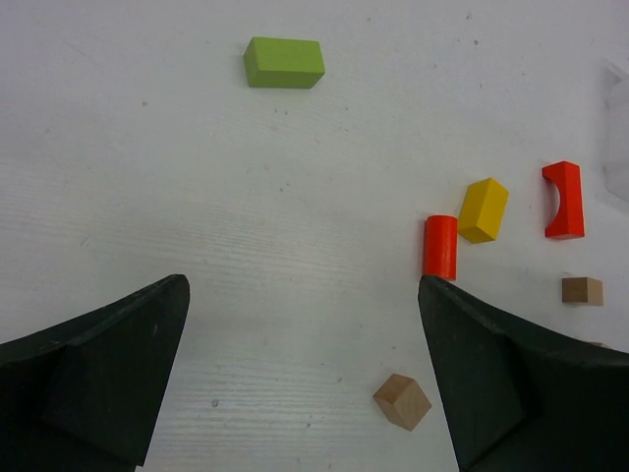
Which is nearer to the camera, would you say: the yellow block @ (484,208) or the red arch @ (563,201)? yellow block
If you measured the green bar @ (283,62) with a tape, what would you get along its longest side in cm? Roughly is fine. 6
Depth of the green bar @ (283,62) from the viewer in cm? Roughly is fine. 25
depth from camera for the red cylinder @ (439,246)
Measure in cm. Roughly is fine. 30
